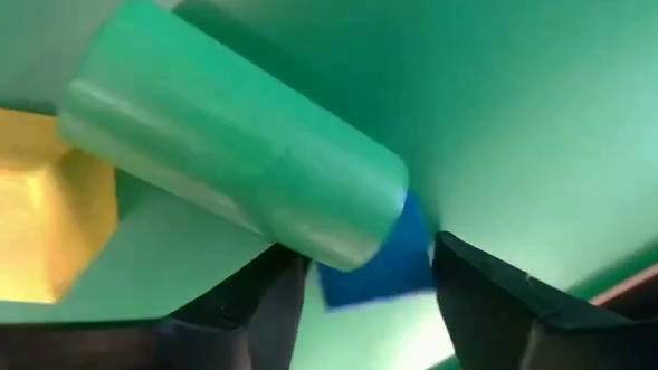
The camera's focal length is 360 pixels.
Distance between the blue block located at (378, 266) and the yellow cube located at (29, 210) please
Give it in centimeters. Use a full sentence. As the crow flies, the blue block located at (378, 266) to the yellow cube located at (29, 210) is 7.5 cm.
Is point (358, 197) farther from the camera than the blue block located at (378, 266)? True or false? False
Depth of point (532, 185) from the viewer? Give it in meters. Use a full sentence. Point (532, 185) has a depth from the camera of 0.105 m.
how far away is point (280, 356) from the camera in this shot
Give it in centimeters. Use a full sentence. The distance between the lens and point (280, 356) is 7.9 cm.
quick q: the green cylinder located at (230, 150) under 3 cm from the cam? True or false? False
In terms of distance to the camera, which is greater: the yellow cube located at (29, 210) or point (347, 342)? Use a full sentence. Between the yellow cube located at (29, 210) and point (347, 342), the object deeper in the scene is point (347, 342).
